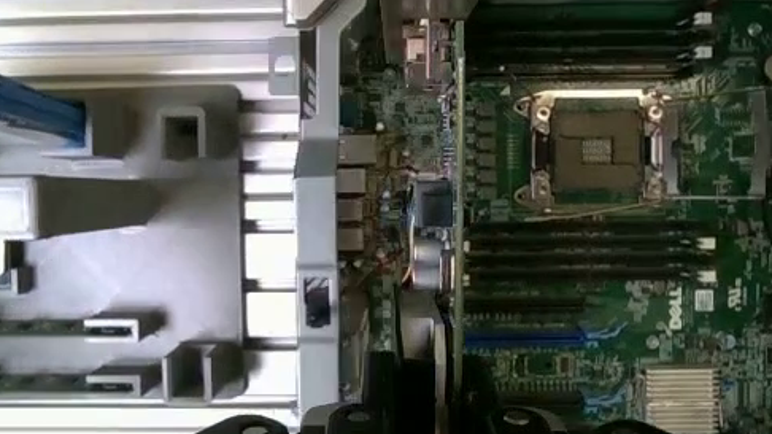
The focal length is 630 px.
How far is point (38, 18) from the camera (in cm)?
42.1
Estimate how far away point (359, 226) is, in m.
0.384
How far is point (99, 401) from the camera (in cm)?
42.7
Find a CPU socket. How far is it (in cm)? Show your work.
Position in the image: (604, 143)
Endpoints: (531, 150), (674, 147)
Apparent size = √((674 - 531)² + (150 - 147)²) = 143 px
Actual size ≈ 8.5 cm
Depth = focal length × actual size / apparent size = 630 × 8.5 / 143 = 37.4 cm
